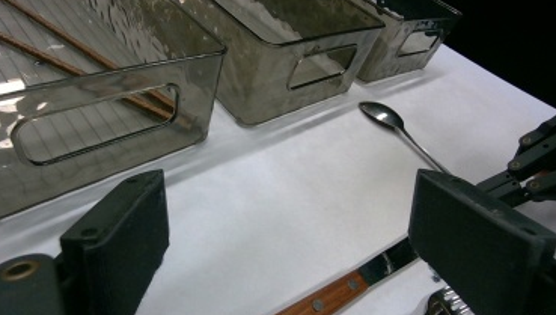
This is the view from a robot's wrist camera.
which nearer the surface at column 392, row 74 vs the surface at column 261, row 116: The surface at column 261, row 116
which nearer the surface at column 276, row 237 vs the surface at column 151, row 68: The surface at column 151, row 68
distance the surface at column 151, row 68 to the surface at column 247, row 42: 8.2 cm
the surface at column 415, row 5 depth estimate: 45.4 cm
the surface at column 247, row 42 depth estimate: 22.6 cm
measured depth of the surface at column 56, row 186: 17.4 cm
